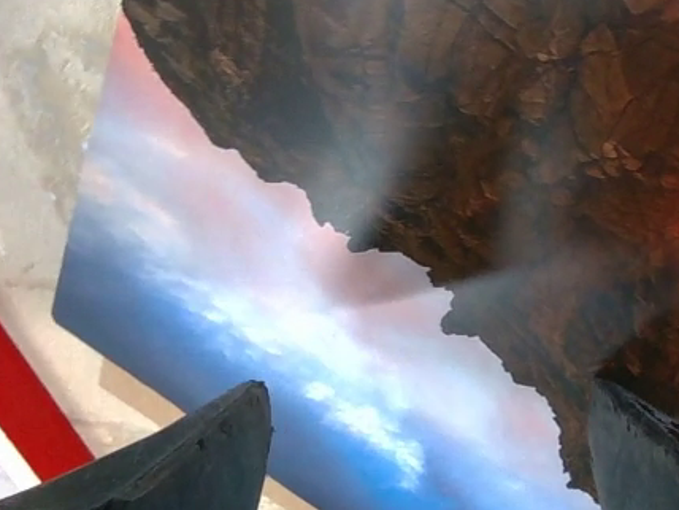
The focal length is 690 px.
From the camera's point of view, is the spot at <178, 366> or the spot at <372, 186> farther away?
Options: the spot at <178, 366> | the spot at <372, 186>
the spot at <178, 366>
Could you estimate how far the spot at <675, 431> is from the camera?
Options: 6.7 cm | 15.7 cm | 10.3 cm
10.3 cm
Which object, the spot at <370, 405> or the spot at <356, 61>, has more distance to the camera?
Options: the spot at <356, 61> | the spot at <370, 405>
the spot at <370, 405>
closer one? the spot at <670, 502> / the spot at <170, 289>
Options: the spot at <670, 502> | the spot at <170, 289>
the spot at <670, 502>
